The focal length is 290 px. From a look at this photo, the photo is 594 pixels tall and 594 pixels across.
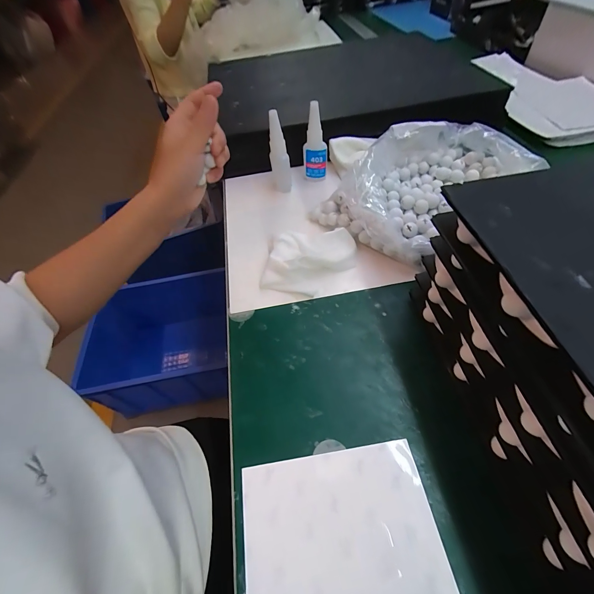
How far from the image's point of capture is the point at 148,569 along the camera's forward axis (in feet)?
0.829

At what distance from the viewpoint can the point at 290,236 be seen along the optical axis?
13.82 inches

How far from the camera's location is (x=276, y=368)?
0.285 m

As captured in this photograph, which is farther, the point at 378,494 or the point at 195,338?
the point at 195,338

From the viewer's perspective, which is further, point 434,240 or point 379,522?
point 434,240

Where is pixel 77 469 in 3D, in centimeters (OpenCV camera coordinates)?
(-16.9, 13.3, 22.6)

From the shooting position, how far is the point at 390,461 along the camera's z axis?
23.1 cm

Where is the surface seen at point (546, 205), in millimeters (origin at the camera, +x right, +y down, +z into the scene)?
(166, -61, 195)

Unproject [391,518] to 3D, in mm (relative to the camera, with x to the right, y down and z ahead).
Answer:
(68, 160, 211)

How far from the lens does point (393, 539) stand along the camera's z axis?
204mm

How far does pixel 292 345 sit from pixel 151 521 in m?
0.208

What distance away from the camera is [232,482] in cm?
23.2

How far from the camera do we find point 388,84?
0.694 metres

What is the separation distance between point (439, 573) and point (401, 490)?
47 mm

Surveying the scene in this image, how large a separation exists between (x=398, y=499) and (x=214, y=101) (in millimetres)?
387

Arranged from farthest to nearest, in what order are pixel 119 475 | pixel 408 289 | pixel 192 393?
pixel 192 393, pixel 408 289, pixel 119 475

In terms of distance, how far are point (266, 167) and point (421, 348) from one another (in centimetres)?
36.2

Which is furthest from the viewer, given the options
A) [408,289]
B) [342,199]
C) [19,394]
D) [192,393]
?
[192,393]

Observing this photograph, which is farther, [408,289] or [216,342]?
[216,342]

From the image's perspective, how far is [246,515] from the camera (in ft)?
0.717

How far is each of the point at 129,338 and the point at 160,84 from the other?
95.4 cm

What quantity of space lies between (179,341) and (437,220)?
4.005 ft

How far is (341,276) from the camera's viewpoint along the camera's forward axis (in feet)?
1.118
